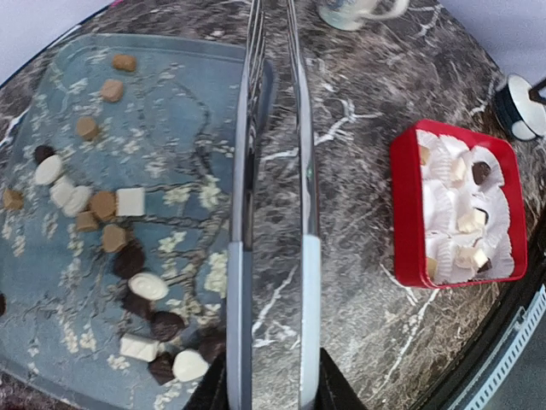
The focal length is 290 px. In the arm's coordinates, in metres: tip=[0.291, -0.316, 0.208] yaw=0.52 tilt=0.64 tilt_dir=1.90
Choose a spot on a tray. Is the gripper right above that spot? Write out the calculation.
Tray: pixel (165, 143)
Spot straight below the gripper: (244, 302)
Error right in the image ≈ -0.084 m
Error up in the image ≈ 0.165 m
Image right, in the arm's axes = (cos(yaw), sin(yaw)) = (cos(0.52), sin(0.52)) = (0.868, 0.497)
Image up, in the arm's axes = (-sin(yaw), cos(yaw)) = (-0.497, 0.868)
Move = error right × image right + error up × image up = -0.084 × (0.868, 0.497) + 0.165 × (-0.497, 0.868) = (-0.155, 0.101) m
Target = tip + move = (0.291, -0.316) + (-0.155, 0.101) = (0.136, -0.215) m
Distance to move = √((-0.155)² + 0.101²) = 0.185 m
Lined up (within 0.02 m)? 0.185 ≥ 0.02, so no
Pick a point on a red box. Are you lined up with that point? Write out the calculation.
Red box: pixel (410, 260)
Spot straight below the gripper: (244, 302)
Error right in the image ≈ 0.167 m
Error up in the image ≈ 0.034 m
Image right, in the arm's axes = (cos(yaw), sin(yaw)) = (cos(0.52), sin(0.52)) = (0.868, 0.497)
Image up, in the arm's axes = (-sin(yaw), cos(yaw)) = (-0.497, 0.868)
Move = error right × image right + error up × image up = 0.167 × (0.868, 0.497) + 0.034 × (-0.497, 0.868) = (0.128, 0.113) m
Target = tip + move = (0.291, -0.316) + (0.128, 0.113) = (0.419, -0.203) m
Distance to move = √(0.128² + 0.113²) = 0.171 m
Lined up (within 0.02 m)? 0.171 ≥ 0.02, so no
